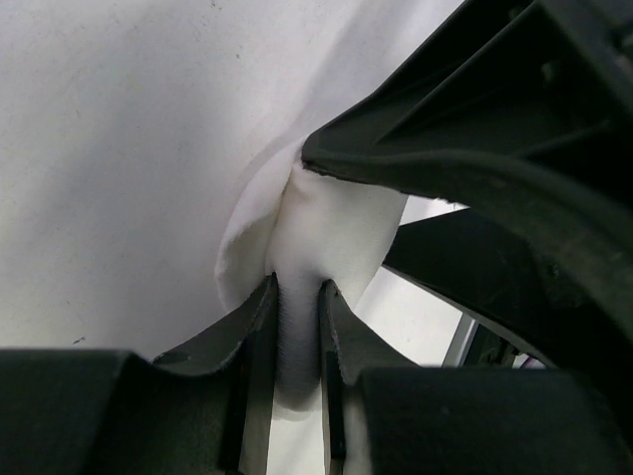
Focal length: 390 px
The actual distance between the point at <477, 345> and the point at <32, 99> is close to 295 mm.
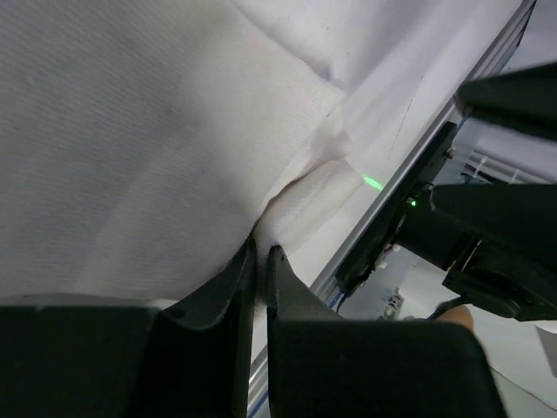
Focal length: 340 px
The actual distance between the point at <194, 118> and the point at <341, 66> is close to 80 mm.
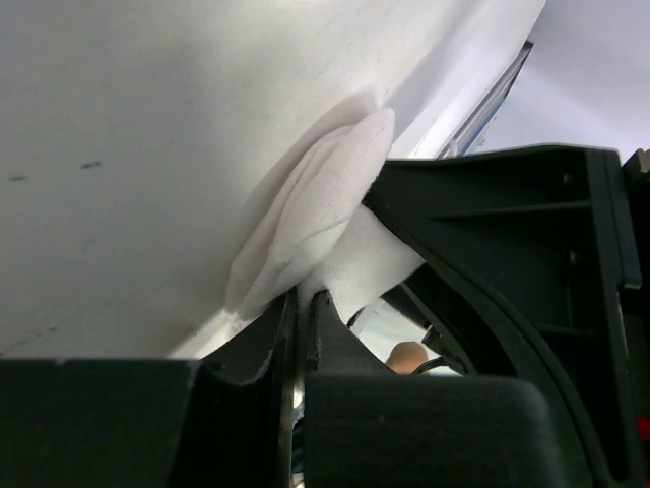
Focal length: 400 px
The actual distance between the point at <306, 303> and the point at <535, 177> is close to 93 mm.
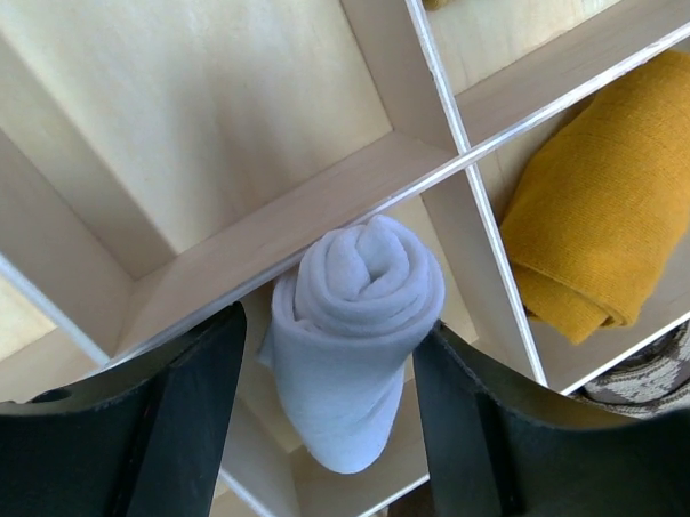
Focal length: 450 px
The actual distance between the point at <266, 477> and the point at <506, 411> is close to 128 mm.
